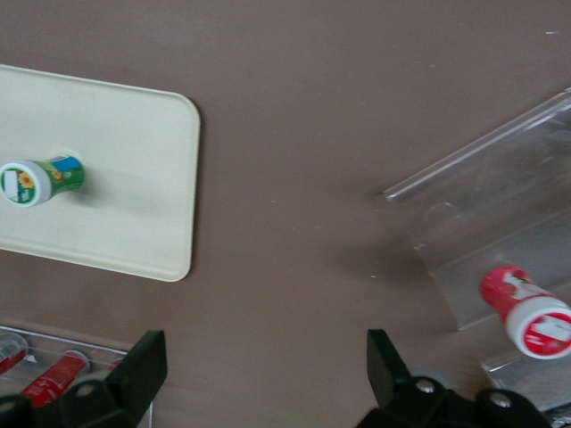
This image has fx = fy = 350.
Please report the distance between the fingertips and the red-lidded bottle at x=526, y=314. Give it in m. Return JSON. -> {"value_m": 0.260}
